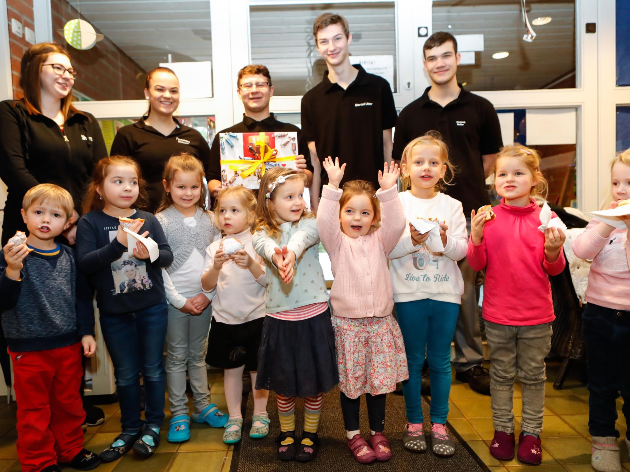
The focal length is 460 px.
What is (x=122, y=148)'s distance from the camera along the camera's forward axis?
2640 mm

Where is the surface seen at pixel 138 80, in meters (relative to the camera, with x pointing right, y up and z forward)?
(-1.40, 1.23, 3.67)

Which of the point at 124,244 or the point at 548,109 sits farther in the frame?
the point at 548,109

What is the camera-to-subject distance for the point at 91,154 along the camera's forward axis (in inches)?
99.0

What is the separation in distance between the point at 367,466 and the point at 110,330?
1310 millimetres

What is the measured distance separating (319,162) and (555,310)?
176 cm

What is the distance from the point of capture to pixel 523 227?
206cm

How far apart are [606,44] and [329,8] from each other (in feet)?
6.93

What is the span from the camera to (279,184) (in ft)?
6.81

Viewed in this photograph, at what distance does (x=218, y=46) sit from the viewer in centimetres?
349

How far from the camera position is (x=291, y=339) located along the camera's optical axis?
2.01m

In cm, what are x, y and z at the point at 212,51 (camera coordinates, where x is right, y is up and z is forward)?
(-78, 140, 352)

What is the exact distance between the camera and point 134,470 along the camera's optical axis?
80.9 inches

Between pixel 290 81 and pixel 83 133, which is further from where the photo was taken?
pixel 290 81

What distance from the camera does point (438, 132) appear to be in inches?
108

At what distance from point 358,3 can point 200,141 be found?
1788mm

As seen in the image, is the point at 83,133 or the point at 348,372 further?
the point at 83,133

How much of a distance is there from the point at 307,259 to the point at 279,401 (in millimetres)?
666

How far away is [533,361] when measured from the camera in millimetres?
2033

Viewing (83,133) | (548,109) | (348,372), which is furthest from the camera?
(548,109)

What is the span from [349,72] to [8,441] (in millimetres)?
2754

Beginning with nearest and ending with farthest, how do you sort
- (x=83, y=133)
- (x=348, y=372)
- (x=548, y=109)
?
(x=348, y=372) < (x=83, y=133) < (x=548, y=109)

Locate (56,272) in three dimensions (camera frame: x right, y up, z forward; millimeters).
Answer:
(-1125, -160, 2013)
